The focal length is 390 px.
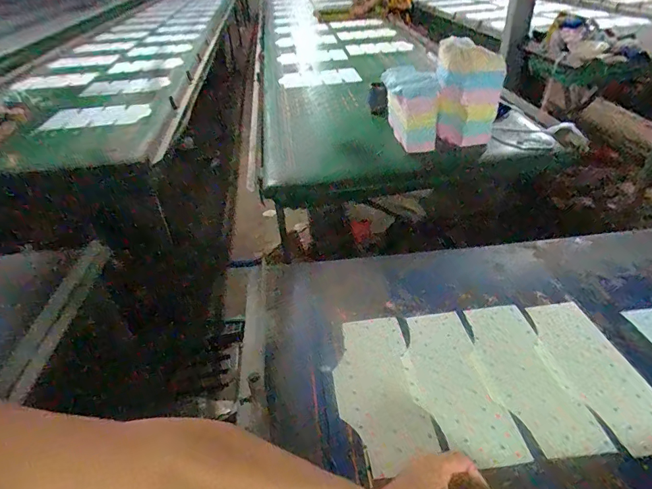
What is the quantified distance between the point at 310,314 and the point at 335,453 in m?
0.282

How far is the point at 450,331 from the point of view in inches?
29.03

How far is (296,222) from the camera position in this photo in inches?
88.28

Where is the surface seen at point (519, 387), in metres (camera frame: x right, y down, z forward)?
(0.314, 0.231, 0.634)

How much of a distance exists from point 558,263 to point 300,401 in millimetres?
653

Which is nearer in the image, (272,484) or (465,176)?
(272,484)

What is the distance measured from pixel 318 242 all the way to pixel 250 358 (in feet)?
4.622

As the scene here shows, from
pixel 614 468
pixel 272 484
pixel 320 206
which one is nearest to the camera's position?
pixel 272 484

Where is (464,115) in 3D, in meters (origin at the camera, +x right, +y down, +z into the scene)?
(0.564, -0.528, 1.592)

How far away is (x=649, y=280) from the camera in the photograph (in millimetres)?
828

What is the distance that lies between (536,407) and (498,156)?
136.8 cm

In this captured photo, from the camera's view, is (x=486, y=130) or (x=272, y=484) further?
(x=486, y=130)

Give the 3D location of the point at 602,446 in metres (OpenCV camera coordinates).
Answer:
(0.387, 0.283, 0.547)

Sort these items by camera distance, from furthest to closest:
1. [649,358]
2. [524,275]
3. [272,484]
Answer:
[524,275] → [649,358] → [272,484]

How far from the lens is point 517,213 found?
74.59 inches

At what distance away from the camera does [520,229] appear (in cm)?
191.7

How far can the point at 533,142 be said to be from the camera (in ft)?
5.587

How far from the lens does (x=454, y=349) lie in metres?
0.705

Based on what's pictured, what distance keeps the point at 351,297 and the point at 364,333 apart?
0.100m

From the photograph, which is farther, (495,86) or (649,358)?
(495,86)

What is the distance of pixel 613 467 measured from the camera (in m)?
0.521

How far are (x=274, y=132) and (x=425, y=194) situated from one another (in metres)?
0.796

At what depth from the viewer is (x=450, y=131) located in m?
1.628
